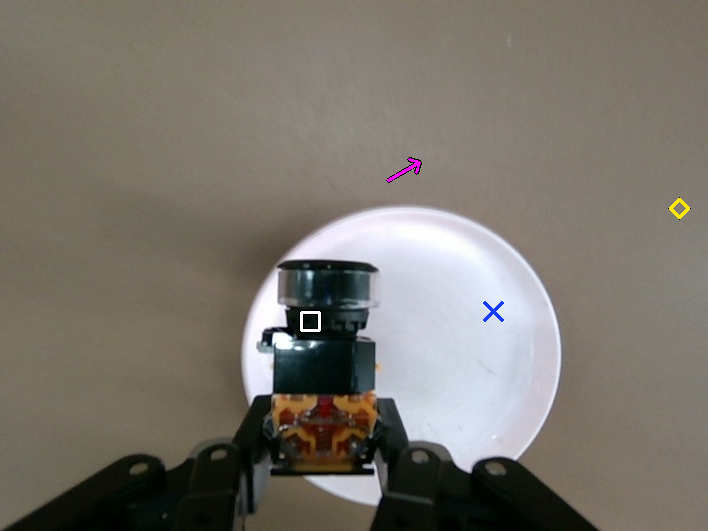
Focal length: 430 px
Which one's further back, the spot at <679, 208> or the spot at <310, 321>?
the spot at <679, 208>
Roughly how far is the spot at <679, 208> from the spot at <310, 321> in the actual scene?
24.1 cm
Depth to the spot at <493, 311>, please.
25.5 cm
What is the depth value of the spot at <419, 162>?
24.6 cm
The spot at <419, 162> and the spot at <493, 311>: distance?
9.8 cm
